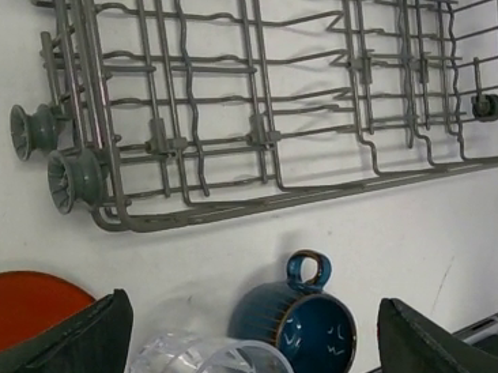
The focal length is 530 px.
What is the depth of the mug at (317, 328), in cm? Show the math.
Actual size: about 8.7 cm
Edges: (265, 284), (353, 359)
Size in the image = sqrt((353 - 265)^2 + (359 - 284)^2) = 116 px
Distance from the camera = focal length * actual size / size in the image = 530 * 8.7 / 116 = 39.8 cm
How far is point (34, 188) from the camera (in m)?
0.313
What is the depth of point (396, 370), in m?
0.130
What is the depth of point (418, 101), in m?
0.536
